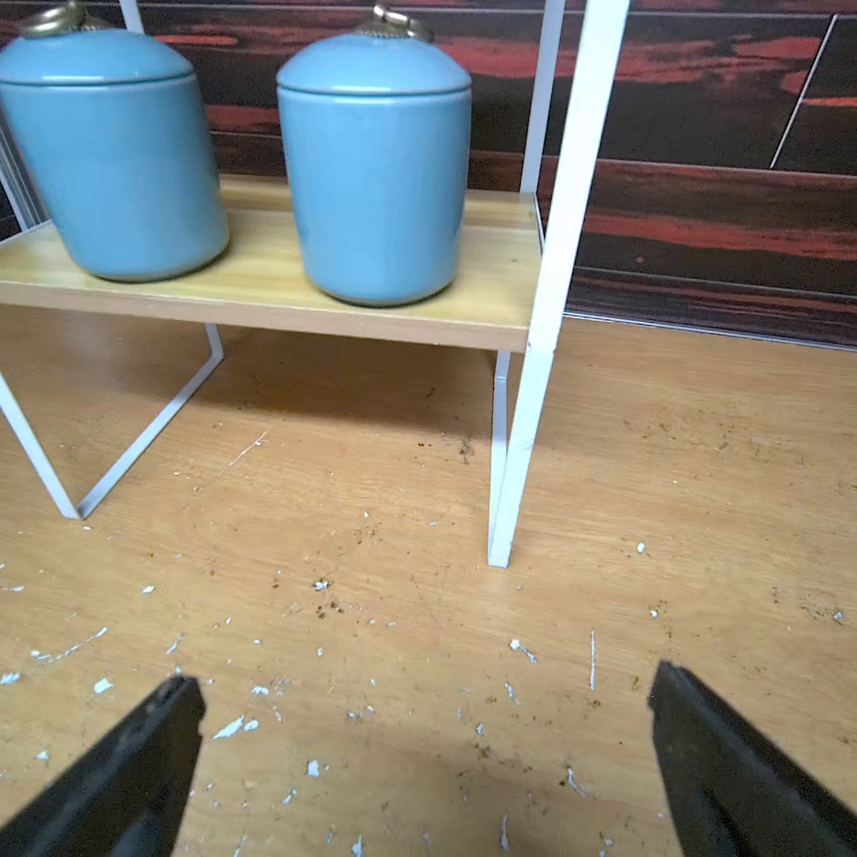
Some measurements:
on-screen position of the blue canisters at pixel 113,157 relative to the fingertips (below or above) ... Above
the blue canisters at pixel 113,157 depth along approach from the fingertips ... 6 inches
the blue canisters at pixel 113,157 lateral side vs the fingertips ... Left
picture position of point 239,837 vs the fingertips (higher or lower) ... Lower
